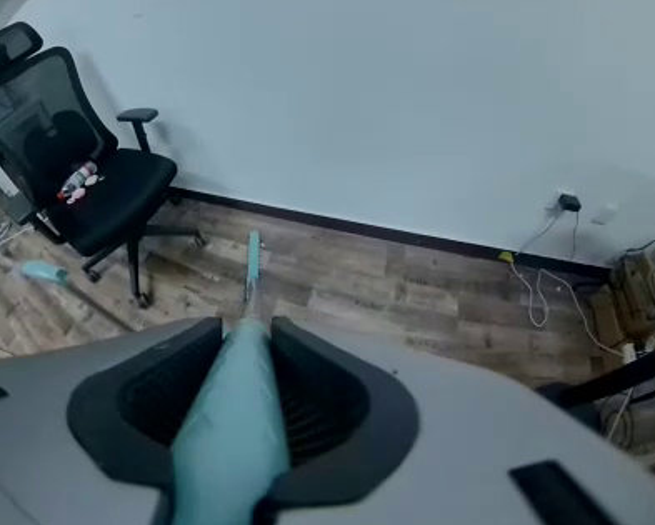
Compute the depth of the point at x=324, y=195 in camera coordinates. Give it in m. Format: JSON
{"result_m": 1.029}
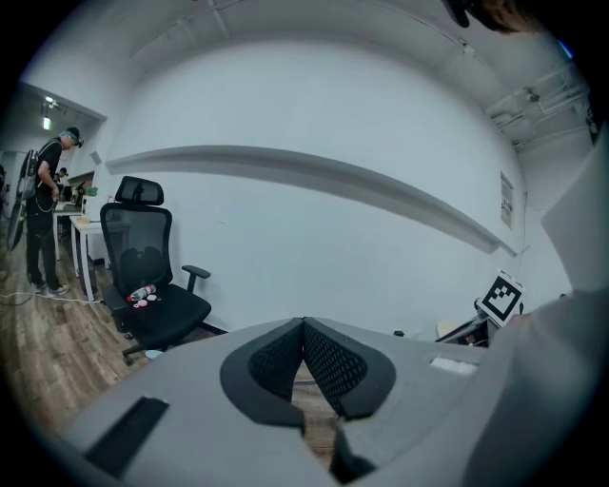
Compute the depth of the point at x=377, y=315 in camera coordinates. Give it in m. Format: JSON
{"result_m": 0.987}
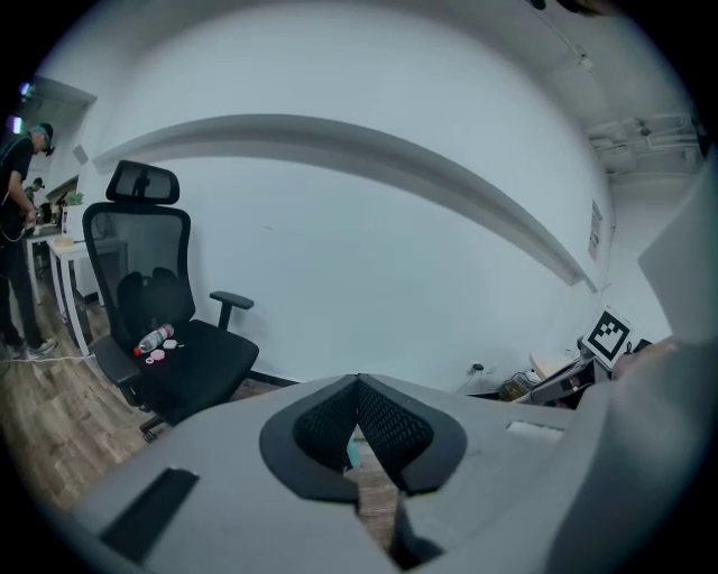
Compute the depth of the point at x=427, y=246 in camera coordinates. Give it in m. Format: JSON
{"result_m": 0.845}
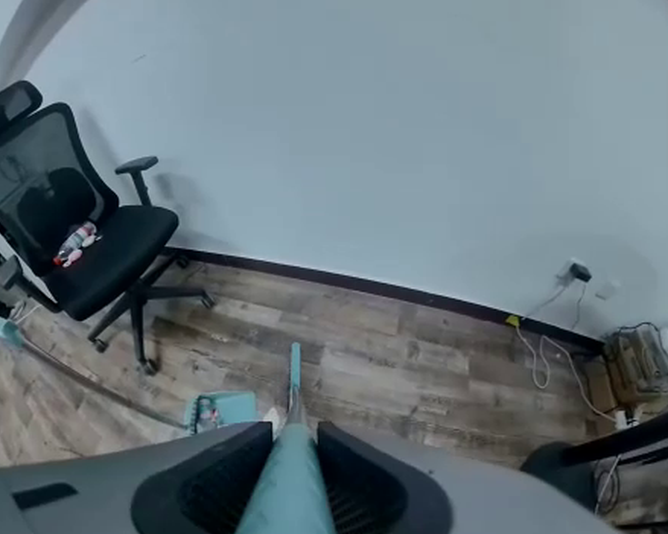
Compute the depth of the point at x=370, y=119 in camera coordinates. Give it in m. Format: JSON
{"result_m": 0.585}
